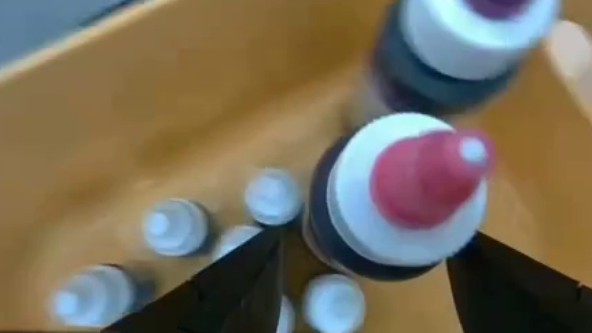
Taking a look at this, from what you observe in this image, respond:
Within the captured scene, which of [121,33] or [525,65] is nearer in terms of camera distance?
[121,33]

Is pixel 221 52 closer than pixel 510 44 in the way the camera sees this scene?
No

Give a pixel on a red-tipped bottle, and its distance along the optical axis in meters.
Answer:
(408, 191), 0.066 meters

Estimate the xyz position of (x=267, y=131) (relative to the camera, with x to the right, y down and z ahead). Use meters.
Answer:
(-0.011, -0.013, 0.168)

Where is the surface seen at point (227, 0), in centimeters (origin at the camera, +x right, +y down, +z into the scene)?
(-1.5, -3.7, 10.1)

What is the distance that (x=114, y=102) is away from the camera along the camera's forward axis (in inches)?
4.42

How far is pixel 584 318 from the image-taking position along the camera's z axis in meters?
0.061

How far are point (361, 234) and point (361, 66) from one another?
10.6cm

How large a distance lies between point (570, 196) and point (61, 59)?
0.154 m

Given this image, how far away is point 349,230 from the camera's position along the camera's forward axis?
7.5cm

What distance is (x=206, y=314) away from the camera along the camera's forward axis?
6.8 centimetres

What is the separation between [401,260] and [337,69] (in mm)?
103

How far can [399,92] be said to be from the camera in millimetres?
107

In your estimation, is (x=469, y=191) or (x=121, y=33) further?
(x=121, y=33)

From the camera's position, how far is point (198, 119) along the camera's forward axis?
0.461 feet

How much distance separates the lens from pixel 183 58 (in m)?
0.111

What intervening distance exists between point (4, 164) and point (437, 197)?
0.338 ft

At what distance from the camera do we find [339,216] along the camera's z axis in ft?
0.251
